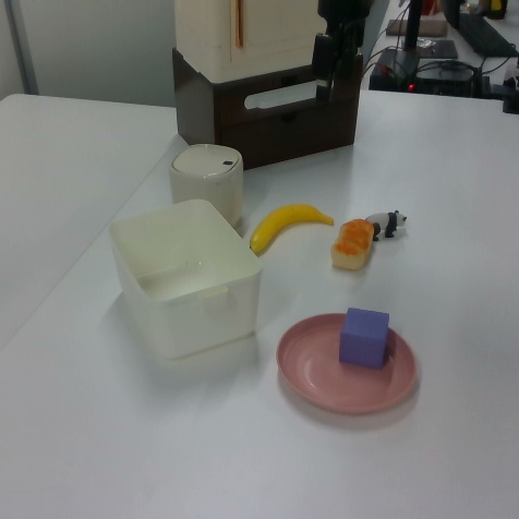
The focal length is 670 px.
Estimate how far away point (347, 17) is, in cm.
93.7
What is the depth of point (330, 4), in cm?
93.6
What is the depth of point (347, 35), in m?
0.97
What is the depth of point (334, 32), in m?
0.95
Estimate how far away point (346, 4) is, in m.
0.93
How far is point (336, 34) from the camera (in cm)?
95.1
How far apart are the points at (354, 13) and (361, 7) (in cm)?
1.2
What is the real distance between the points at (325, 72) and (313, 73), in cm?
1.8
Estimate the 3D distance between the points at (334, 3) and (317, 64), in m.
0.09
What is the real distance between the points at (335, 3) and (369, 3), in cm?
5.1
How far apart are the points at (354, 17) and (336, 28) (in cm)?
2.8
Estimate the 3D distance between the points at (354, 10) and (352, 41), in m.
0.08
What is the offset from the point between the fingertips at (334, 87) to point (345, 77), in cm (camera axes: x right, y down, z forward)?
2.4, -2.3, 2.7
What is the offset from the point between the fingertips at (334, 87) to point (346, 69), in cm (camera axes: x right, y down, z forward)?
2.3, -3.4, 1.8
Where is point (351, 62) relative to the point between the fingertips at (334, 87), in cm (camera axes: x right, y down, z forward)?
2.9, -4.2, 0.8
